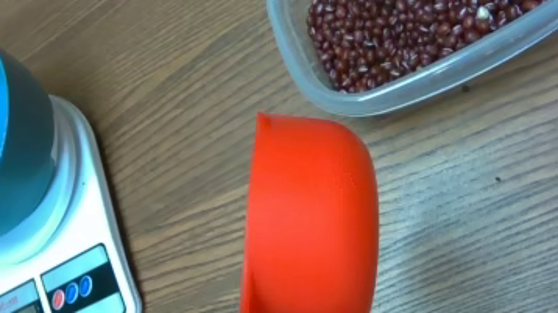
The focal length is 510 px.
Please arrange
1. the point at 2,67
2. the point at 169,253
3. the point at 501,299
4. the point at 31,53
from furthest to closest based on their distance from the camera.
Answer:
the point at 31,53, the point at 169,253, the point at 2,67, the point at 501,299

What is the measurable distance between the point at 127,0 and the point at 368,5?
9.18 inches

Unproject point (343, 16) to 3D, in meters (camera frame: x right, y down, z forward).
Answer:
(0.038, -0.082, 0.304)

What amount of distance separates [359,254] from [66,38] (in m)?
0.429

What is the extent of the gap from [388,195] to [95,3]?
1.033 feet

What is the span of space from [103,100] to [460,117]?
281 millimetres

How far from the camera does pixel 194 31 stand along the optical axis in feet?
1.314

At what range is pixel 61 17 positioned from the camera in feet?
1.529

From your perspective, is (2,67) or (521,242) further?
(2,67)

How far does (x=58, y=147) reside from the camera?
371 millimetres

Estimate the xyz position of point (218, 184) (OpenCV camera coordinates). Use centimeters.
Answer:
(-4.3, 2.0, 36.0)

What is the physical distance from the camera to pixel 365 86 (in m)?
0.289

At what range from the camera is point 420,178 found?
30.7cm

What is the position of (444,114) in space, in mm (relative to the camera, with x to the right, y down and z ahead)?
(99, -25, 311)

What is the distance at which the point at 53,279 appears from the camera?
373mm

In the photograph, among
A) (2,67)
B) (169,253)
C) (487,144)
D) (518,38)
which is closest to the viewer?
(518,38)

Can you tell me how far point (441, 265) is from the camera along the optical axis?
11.46 inches

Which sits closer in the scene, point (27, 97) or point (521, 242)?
point (521, 242)

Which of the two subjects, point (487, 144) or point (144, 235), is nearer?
point (487, 144)

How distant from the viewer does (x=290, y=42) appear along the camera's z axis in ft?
0.930

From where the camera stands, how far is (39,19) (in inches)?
18.81

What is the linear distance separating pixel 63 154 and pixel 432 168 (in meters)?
0.261

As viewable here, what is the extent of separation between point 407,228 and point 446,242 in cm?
2.3
